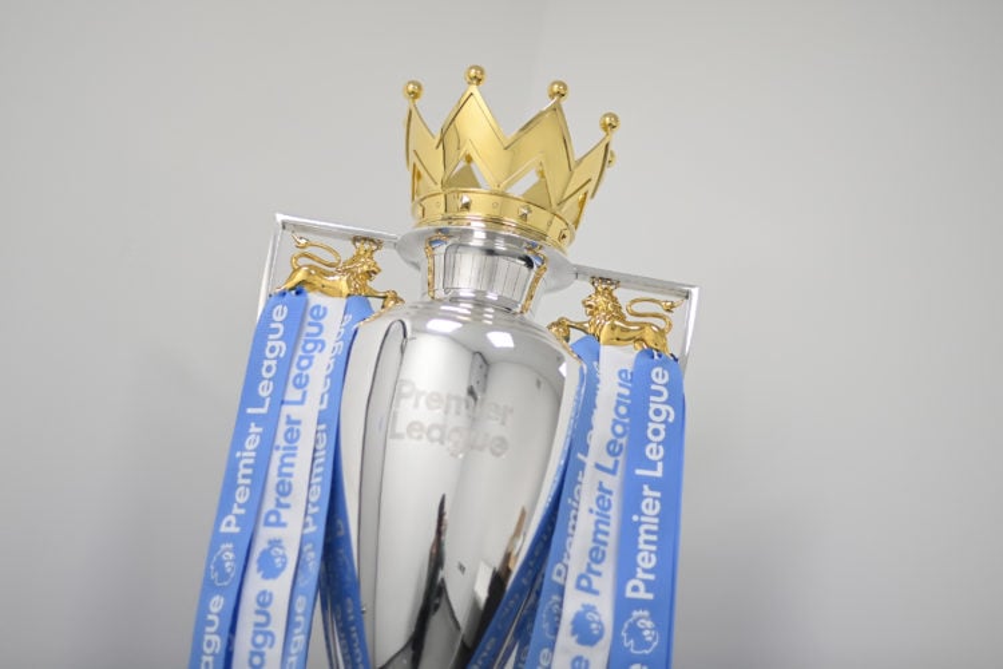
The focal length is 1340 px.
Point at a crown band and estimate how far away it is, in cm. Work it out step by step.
Pixel: (494, 216)
Opposite edges: (415, 202), (574, 229)
Span in pixels = √((574 - 415)² + (229 - 202)²) = 161 px
Physical span ≈ 15.8 cm
Depth = focal length · physical span / span in pixels = 1340 · 15.8 / 161 = 131.5 cm
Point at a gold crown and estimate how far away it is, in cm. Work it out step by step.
Pixel: (503, 165)
Opposite edges: (407, 154), (599, 181)
Span in pixels = √((599 - 407)² + (181 - 154)²) = 194 px
Physical span ≈ 19.2 cm
Depth = focal length · physical span / span in pixels = 1340 · 19.2 / 194 = 132.6 cm
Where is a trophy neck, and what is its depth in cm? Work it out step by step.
Pixel: (483, 266)
Opposite edges: (413, 254), (543, 278)
Span in pixels = √((543 - 413)² + (278 - 254)²) = 132 px
Physical span ≈ 13.0 cm
Depth = focal length · physical span / span in pixels = 1340 · 13.0 / 132 = 132.0 cm
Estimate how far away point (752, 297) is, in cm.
169.6
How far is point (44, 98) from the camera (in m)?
1.52
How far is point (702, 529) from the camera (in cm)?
169.0
